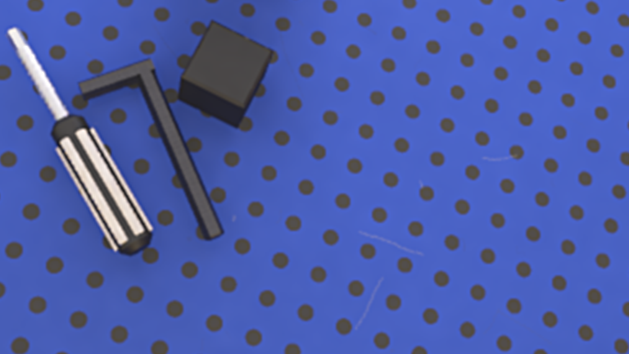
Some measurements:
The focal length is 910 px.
What's the distance from my viewpoint to the surface at (189, 133) in mm? Return JSON.
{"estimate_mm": 417}
Could you estimate how far the hex key at (166, 133) is from the camera in mm? Return JSON.
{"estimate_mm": 407}
Work out how far the screwdriver at (89, 164) is from the cube at (223, 74). (in mm) Return JSON.
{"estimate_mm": 69}
The cube at (223, 74) — depth in mm? Return JSON.
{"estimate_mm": 395}
what is distance between the hex key at (166, 133) and the surface at (58, 9)
(in mm) Return JSON.
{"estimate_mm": 80}
What's the distance to the screwdriver at (89, 164) from the camera position in mm? Return JSON.
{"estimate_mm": 387}
Depth to the surface at (413, 143), please. (in mm) Return JSON.
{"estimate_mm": 437}
Is distance camera to the surface at (266, 171) smaller than 200 millimeters? Return JSON.
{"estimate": false}
